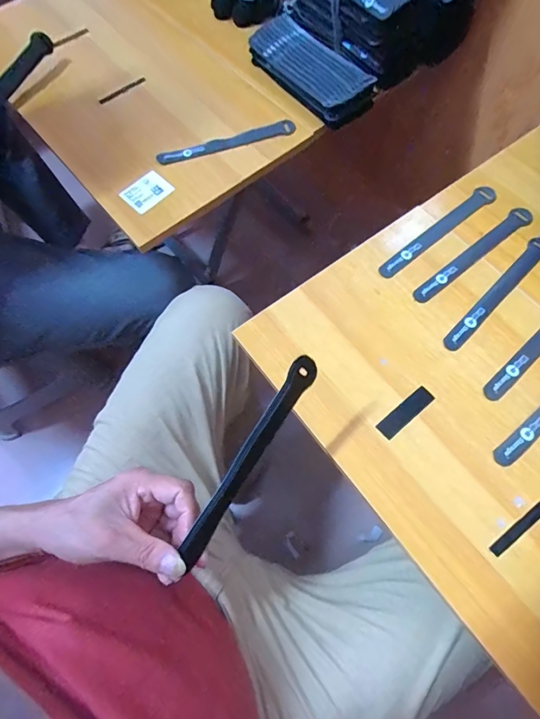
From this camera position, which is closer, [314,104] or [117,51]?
[314,104]

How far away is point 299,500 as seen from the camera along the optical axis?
0.829m

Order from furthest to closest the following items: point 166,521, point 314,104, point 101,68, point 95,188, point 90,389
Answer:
point 90,389
point 95,188
point 101,68
point 314,104
point 166,521

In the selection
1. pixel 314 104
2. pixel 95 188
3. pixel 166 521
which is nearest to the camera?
pixel 166 521

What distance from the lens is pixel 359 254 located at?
480 millimetres

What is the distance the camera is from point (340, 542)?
799 mm

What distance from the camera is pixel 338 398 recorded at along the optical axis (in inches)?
16.14

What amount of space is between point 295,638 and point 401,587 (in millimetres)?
125

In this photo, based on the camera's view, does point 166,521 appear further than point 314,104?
No

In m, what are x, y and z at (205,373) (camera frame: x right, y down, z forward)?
(-0.079, 0.018, 0.477)

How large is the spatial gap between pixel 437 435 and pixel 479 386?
2.88 inches

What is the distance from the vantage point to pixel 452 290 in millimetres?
455

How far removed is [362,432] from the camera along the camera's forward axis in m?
0.396

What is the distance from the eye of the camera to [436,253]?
47.6 cm

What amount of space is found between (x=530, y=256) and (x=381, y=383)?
251 mm

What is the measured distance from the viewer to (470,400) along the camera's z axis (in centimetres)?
40.5

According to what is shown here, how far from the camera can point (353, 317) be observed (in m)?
0.450

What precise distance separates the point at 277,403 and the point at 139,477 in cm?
13.2

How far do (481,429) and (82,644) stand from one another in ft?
1.274

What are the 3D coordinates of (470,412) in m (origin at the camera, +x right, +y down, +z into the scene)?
(0.209, 0.056, 0.401)

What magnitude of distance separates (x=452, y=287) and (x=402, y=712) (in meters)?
0.435

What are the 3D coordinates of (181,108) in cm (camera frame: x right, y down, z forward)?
(-17.3, -49.3, 76.9)

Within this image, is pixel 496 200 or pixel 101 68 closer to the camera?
pixel 496 200
